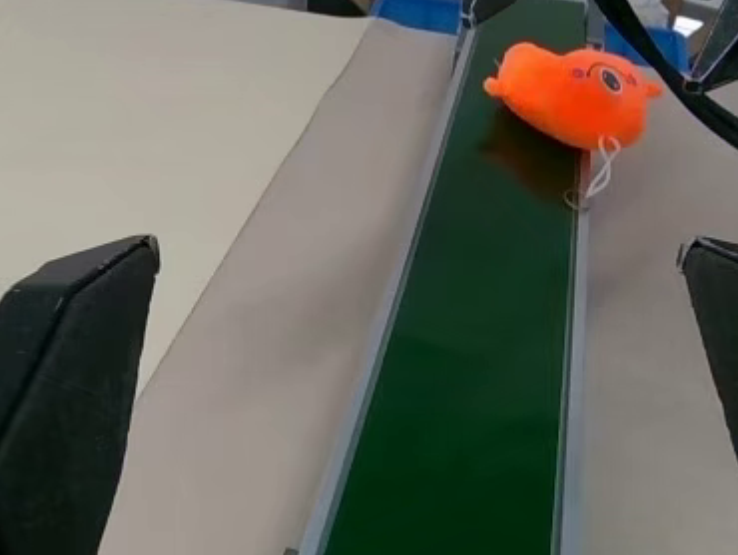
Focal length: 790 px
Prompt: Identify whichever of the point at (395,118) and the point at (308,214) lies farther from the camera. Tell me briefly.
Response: The point at (395,118).

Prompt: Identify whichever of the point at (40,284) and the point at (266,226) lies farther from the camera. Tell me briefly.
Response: The point at (266,226).

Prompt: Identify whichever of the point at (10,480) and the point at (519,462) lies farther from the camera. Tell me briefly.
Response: The point at (519,462).

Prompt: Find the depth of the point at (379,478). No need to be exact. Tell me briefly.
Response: Somewhere near 30 centimeters.

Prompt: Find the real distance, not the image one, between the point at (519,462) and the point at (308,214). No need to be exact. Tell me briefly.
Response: Estimated: 25 centimeters.

